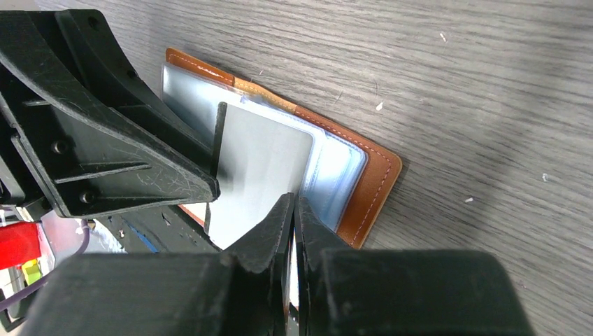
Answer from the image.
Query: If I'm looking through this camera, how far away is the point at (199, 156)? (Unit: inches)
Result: 6.7 in, roughly.
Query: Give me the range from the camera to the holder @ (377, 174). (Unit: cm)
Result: It's roughly 12.8 cm from the lens.
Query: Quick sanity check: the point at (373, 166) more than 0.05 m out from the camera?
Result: Yes.
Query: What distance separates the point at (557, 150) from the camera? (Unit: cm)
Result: About 9.2 cm from the camera.
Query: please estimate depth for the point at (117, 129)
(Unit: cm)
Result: Close to 14.2 cm.
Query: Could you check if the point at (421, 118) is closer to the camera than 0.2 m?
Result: Yes.
